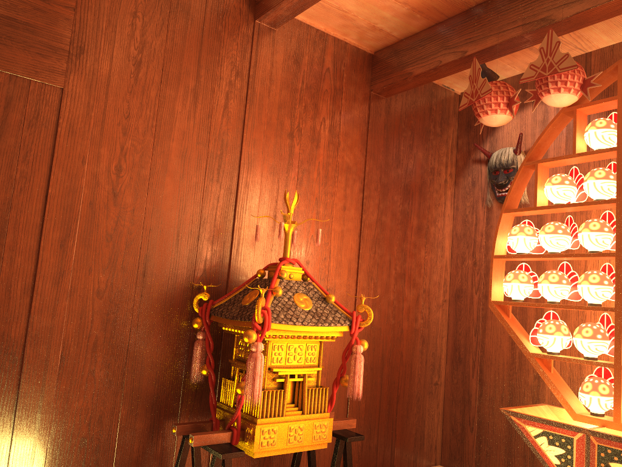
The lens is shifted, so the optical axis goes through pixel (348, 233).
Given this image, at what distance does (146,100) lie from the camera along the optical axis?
237 cm

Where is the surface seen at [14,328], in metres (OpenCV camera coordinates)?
(-1.25, 0.35, 2.02)

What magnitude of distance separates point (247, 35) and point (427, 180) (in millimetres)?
1453

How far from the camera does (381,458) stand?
3.14 meters

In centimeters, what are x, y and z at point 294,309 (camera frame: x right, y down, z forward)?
(-22, 31, 221)

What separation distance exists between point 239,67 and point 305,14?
0.51m

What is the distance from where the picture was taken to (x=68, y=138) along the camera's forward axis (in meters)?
2.16

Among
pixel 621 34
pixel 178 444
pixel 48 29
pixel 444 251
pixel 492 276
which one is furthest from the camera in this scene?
pixel 444 251

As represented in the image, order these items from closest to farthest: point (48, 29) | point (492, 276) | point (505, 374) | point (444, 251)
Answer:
point (48, 29), point (492, 276), point (505, 374), point (444, 251)

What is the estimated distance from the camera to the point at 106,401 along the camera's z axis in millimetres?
2208

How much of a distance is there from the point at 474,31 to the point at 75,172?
194 centimetres

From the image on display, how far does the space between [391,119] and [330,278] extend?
1.09 meters

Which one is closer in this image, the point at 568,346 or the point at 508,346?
the point at 568,346

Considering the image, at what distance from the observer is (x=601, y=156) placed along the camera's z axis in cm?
231

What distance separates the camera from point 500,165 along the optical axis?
3.29 m

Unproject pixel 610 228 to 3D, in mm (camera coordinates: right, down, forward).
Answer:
(1096, -19, 2245)

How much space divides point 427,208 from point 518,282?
1.12 m

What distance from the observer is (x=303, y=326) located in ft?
7.16

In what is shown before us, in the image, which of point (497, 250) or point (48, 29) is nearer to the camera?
point (48, 29)

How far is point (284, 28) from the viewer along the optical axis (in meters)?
2.86

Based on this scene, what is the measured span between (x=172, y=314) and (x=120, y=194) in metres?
0.57

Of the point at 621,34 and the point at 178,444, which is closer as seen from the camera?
the point at 178,444

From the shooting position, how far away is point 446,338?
140 inches
